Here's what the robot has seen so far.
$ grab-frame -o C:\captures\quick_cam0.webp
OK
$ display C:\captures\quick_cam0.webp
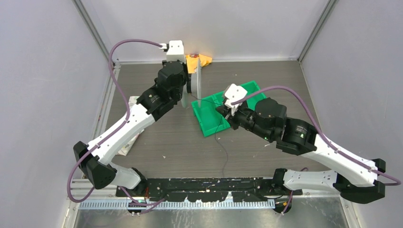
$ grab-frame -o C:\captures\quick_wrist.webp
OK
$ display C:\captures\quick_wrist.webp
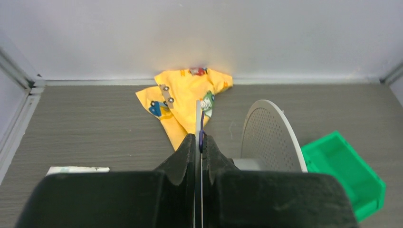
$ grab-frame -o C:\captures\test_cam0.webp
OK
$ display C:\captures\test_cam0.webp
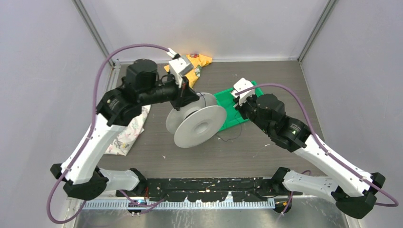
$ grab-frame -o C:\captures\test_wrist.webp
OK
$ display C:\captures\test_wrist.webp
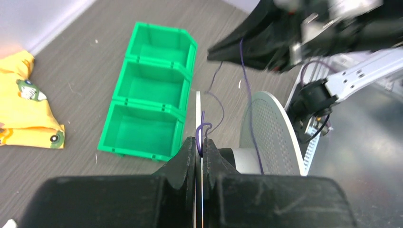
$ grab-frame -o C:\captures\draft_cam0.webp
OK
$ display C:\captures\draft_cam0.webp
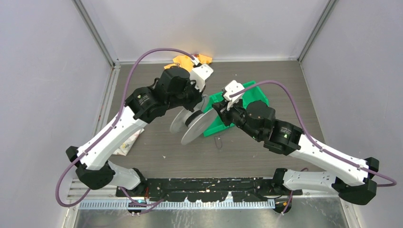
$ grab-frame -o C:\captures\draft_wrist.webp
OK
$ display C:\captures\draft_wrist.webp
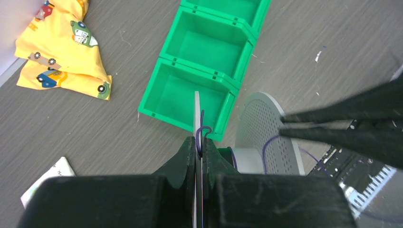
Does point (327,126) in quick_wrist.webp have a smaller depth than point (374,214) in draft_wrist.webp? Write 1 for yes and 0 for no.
0
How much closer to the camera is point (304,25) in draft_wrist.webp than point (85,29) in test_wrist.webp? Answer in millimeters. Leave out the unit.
143
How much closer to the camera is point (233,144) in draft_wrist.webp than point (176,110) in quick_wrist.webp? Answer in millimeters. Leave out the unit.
100
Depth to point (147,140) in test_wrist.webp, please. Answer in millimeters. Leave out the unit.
537
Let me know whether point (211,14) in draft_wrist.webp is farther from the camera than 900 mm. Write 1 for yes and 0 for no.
0
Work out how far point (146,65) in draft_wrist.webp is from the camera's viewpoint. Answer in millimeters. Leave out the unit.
506
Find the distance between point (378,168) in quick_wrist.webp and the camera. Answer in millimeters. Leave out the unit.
527
